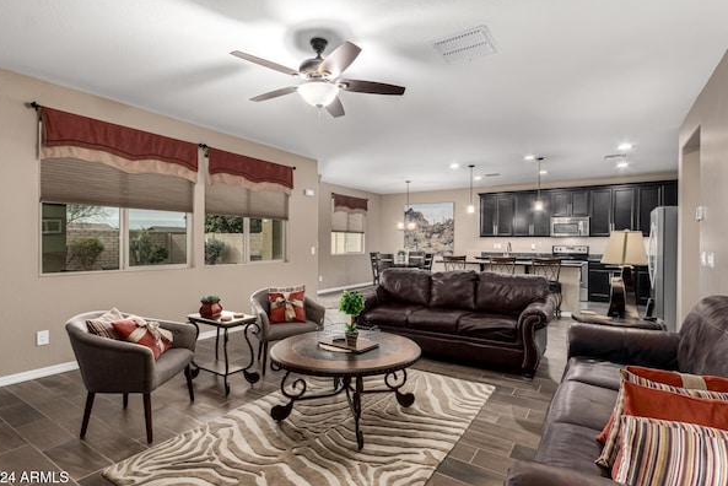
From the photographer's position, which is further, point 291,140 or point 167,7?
point 291,140

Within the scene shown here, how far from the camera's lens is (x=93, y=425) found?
2562 mm

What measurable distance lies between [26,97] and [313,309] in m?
3.20

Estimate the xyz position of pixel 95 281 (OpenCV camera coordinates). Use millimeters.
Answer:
(-2674, 384, 3884)

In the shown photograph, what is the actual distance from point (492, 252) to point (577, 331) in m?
6.91

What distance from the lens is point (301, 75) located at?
270cm

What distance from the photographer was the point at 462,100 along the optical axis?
378cm

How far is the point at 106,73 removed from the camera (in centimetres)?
333

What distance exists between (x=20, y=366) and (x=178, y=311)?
1439mm

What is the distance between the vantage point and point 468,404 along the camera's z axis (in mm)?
2858

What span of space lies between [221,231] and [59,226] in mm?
1788

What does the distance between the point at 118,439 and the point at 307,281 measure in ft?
13.2

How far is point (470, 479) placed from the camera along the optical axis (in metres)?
1.99

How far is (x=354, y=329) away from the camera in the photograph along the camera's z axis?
110 inches

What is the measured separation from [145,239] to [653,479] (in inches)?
187

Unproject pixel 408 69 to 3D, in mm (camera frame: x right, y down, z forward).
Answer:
(370, -1440, 3132)

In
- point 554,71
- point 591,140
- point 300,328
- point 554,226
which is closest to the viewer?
point 554,71

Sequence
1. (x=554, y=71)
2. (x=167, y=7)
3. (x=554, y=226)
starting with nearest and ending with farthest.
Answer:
(x=167, y=7)
(x=554, y=71)
(x=554, y=226)

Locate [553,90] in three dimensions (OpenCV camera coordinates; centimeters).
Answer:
(177, -143, 350)

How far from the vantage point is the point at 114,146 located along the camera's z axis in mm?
3940

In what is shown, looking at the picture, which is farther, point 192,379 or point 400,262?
point 400,262

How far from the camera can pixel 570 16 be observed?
92.5 inches

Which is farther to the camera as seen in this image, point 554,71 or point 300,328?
point 300,328
